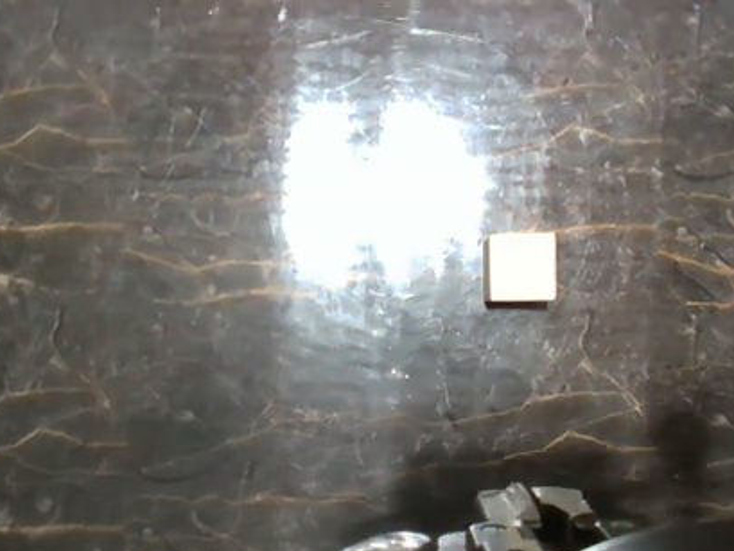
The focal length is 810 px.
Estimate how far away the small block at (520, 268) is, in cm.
35.9
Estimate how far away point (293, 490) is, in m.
0.396
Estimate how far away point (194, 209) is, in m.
0.396
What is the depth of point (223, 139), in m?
0.395
